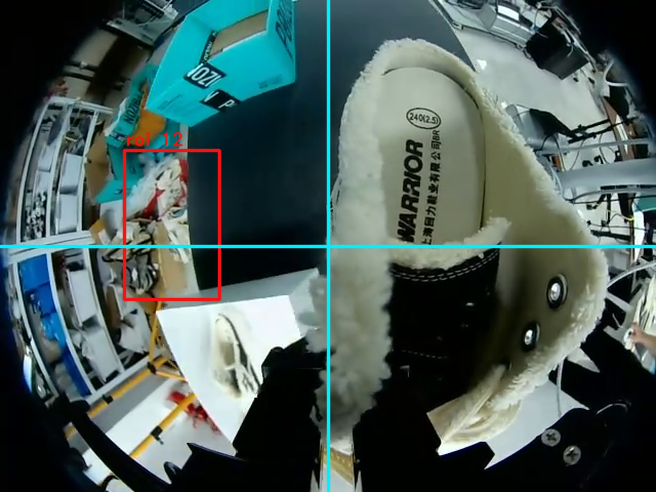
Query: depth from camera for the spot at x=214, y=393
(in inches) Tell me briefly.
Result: 14.2 in, roughly.
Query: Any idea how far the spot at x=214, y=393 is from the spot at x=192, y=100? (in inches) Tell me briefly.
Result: approx 24.8 in
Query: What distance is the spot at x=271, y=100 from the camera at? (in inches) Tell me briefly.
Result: 13.7 in from the camera.
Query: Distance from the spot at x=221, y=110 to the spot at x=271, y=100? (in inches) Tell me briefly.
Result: Roughly 4.9 in in a straight line.
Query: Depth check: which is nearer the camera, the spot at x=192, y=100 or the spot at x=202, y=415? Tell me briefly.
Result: The closer one is the spot at x=192, y=100.
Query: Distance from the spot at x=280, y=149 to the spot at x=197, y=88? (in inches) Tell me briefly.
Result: Straight line: 8.7 in.
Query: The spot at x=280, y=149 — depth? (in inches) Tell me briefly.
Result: 14.1 in, roughly.
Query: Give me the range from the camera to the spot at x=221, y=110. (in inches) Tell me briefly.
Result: Close to 14.1 in.
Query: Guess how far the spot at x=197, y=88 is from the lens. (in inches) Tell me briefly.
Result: 10.0 in from the camera.
